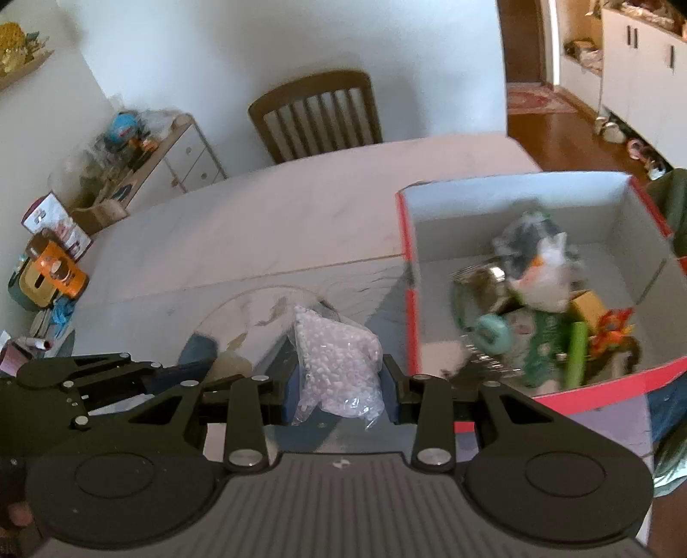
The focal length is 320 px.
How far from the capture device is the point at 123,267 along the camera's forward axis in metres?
0.55

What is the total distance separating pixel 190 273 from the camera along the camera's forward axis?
464mm

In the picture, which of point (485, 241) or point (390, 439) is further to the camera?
point (485, 241)

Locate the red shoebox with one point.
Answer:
(408, 279)

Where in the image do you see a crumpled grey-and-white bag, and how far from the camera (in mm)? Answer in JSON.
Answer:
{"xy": [541, 258], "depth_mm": 218}

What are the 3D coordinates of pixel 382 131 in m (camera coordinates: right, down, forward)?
(0.145, -0.584, 1.074)

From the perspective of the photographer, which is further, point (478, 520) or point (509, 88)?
point (509, 88)

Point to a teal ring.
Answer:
(490,331)

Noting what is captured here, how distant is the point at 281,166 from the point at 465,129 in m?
0.83

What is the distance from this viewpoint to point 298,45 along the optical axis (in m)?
0.81

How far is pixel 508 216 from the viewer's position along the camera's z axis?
11.42 inches

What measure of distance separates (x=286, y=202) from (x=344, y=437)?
1.208 feet

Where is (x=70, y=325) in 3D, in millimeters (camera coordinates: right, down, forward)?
(-577, 73, 500)

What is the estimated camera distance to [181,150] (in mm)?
949

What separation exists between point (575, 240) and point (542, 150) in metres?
1.63

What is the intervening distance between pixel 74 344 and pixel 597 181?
2.755 feet

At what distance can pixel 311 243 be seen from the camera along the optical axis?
42.6 centimetres

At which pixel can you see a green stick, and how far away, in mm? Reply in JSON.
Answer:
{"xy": [576, 352], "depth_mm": 217}

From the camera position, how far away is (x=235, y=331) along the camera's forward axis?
1.227ft

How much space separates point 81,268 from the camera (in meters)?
0.62

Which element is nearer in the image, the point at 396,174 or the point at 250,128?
the point at 396,174
